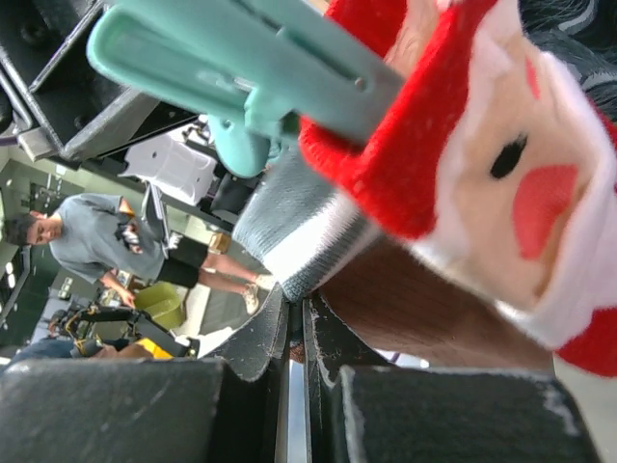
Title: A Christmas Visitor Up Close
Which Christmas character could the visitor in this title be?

Santa

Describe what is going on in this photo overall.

A dark gripper is closed on some fabric, next to a teal clip and a soft red item with a cartoon face. In the background, which appears turned on its side, a person in a gray T-shirt and dark shorts stands in a cluttered indoor space.

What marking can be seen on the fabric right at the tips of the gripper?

A pale white band on gray

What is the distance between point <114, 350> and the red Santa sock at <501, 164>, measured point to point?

95.5 centimetres

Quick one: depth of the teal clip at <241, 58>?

6.1 centimetres

